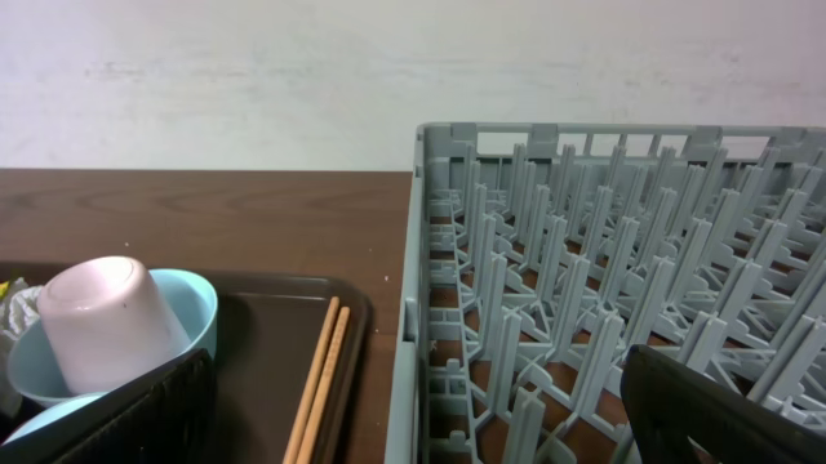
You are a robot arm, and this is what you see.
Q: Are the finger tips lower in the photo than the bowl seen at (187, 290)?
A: Yes.
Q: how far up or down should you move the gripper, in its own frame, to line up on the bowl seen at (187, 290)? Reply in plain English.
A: For the arm to point straight at the bowl seen at (187, 290), its up/down shift in the gripper frame is 10.0 cm down.
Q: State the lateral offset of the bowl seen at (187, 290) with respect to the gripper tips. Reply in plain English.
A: With respect to the gripper tips, the lateral displacement of the bowl seen at (187, 290) is 16.7 cm left.
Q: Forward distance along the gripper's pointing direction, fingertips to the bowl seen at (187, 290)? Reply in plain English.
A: The approach-axis offset between the TCP and the bowl seen at (187, 290) is 19.2 cm.
